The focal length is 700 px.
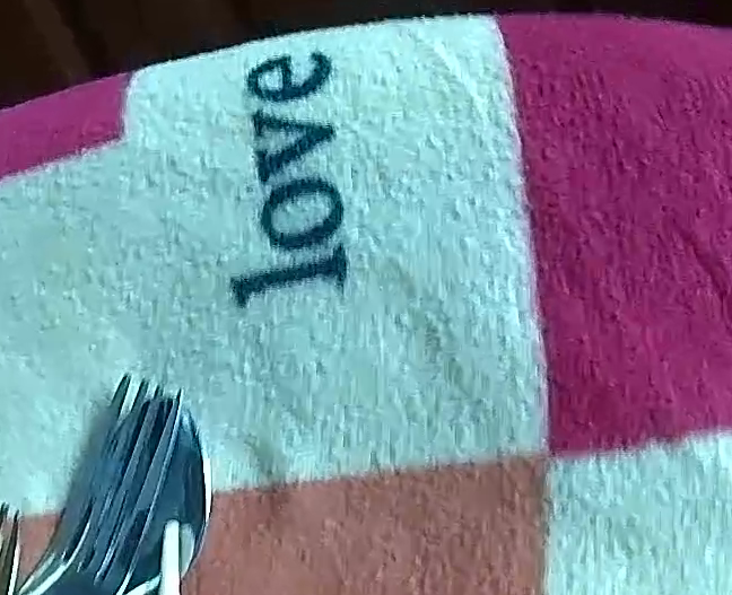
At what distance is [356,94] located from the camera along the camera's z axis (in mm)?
147

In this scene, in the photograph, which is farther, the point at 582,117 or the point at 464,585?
the point at 582,117

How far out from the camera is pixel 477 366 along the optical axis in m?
0.136

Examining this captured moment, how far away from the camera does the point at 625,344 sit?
0.133 m

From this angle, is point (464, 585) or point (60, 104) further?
point (60, 104)

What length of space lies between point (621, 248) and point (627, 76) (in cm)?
4.0

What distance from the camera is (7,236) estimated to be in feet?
0.496

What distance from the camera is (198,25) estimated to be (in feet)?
1.765

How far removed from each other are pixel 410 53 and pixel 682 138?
0.197ft

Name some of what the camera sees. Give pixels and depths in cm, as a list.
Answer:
- checked blanket [381, 351]: 13.9 cm

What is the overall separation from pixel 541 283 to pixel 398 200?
0.032 meters

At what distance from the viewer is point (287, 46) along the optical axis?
0.154 meters

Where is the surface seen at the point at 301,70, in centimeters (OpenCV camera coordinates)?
(-1.1, -5.1, 15.0)

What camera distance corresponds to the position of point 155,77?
155mm

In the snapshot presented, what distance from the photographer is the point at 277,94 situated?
0.149 metres

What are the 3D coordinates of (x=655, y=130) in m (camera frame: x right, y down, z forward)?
(0.064, -0.040, 0.141)

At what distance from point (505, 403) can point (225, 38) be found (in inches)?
19.49
